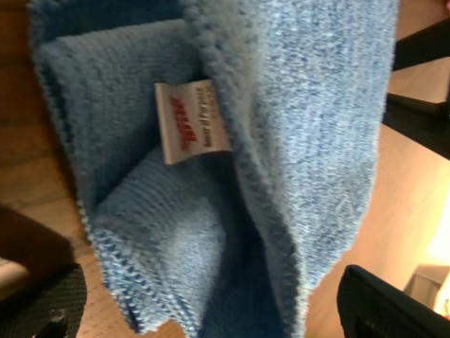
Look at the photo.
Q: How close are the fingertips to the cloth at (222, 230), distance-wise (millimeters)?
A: 16mm
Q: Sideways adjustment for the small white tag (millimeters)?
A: 3mm left
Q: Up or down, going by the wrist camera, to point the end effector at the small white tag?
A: up
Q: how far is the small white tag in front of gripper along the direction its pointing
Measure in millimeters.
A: 7mm
